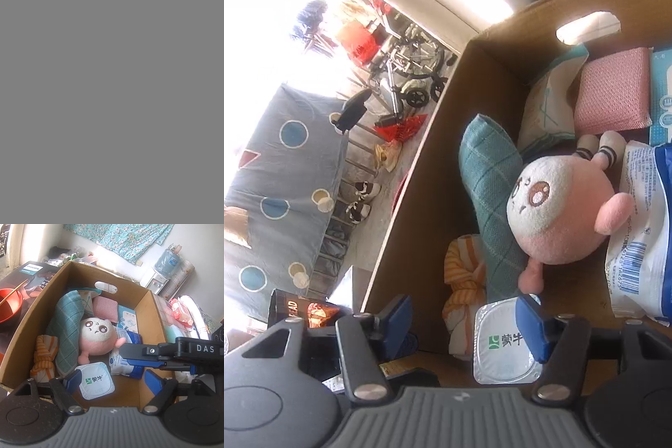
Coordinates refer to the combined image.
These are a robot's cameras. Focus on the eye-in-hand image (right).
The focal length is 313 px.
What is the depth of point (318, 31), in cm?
190.4
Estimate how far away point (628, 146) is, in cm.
22.9
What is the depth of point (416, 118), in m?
2.06
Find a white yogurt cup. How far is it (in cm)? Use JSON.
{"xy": [500, 349], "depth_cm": 22.6}
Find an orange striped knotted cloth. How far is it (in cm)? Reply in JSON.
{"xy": [462, 291], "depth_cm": 32.2}
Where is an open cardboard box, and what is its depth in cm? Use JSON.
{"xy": [416, 182], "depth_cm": 32.0}
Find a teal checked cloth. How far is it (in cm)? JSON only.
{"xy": [491, 182], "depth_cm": 28.1}
